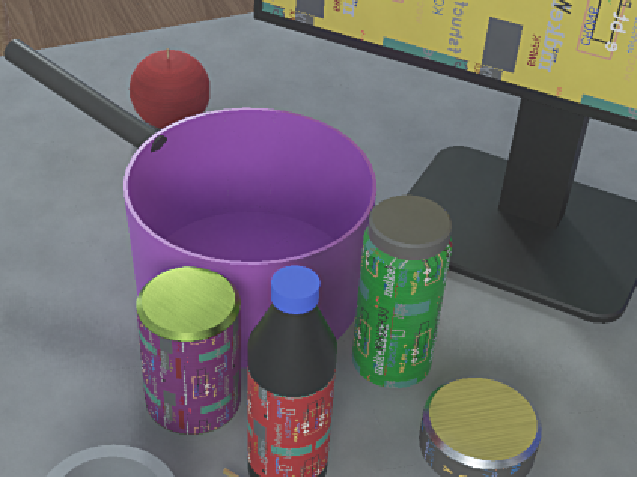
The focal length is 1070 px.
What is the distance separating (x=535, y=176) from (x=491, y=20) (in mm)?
155

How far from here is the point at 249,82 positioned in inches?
45.82

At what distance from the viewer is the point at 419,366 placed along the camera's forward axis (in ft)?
2.714

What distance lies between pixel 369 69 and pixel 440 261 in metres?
0.476

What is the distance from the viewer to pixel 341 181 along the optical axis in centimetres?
92.4

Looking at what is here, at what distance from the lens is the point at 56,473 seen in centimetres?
70.7

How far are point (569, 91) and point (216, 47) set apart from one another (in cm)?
46.9

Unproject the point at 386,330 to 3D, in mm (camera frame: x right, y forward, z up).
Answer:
(50, 796, -68)

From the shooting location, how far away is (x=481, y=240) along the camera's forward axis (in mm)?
968

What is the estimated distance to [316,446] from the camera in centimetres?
73.2

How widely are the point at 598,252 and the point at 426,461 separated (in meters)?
0.287

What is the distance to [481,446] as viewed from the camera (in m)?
0.761

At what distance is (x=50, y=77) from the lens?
36.11 inches

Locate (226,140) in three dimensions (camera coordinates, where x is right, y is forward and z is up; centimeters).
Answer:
(-8.0, 93.8, 8.6)
